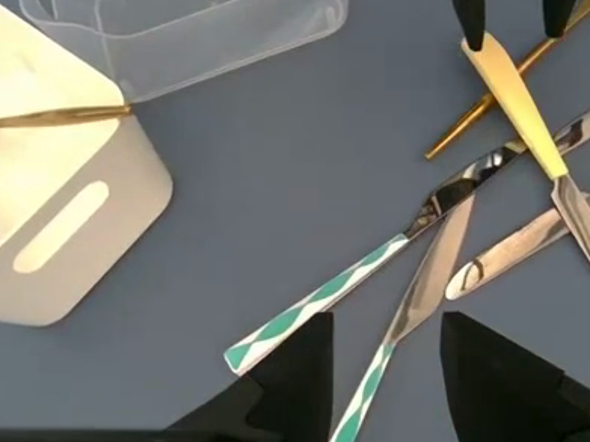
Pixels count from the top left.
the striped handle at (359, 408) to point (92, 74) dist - 217 millimetres.
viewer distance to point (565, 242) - 261 millimetres.
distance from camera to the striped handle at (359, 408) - 243 millimetres.
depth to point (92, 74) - 260 millimetres.
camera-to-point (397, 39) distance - 339 millimetres.
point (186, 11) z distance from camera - 381 millimetres.
